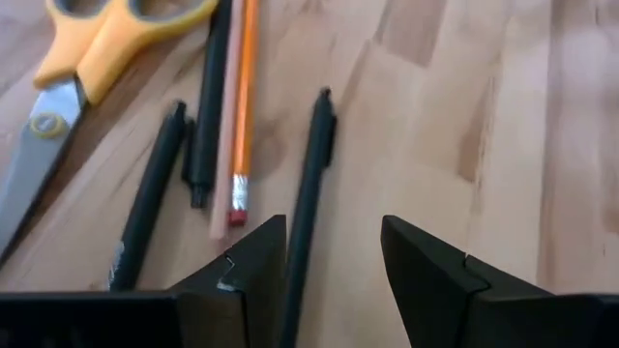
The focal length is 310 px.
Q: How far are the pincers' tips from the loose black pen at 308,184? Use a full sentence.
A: The gap between the jaw tips and the loose black pen at 308,184 is about 44 millimeters.
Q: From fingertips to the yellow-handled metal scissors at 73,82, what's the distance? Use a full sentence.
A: The distance from the fingertips to the yellow-handled metal scissors at 73,82 is 132 millimeters.
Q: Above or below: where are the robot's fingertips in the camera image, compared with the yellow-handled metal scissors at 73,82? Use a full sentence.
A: The robot's fingertips appear below the yellow-handled metal scissors at 73,82 in the camera image.
